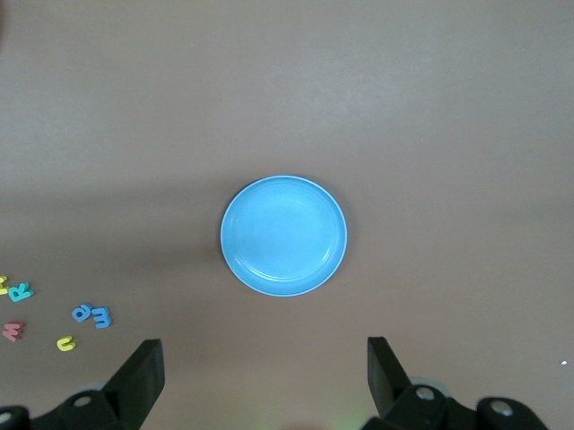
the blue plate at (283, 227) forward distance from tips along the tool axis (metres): 0.400
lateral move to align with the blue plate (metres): right by 0.006
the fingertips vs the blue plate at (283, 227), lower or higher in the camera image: lower
